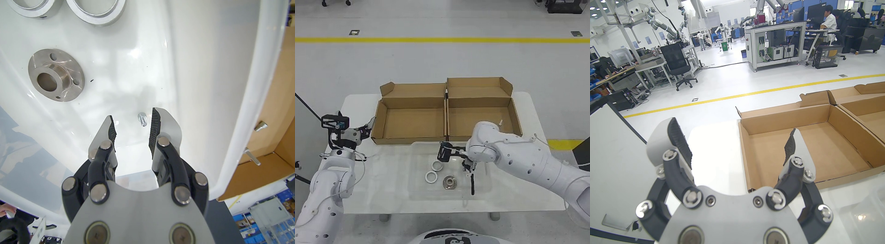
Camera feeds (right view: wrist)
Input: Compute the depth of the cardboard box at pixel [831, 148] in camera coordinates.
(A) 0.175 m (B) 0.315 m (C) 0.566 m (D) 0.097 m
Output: (B) 0.315 m
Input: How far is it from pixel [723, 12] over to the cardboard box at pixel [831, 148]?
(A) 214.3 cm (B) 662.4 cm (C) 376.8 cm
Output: (B) 662.4 cm
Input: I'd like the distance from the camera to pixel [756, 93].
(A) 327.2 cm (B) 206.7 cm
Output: (B) 206.7 cm
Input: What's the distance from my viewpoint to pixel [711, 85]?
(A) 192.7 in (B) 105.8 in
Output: (B) 105.8 in
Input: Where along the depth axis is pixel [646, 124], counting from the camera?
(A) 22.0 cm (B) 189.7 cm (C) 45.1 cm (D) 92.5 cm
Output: (B) 189.7 cm
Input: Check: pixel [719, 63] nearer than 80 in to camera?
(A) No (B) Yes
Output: (A) No
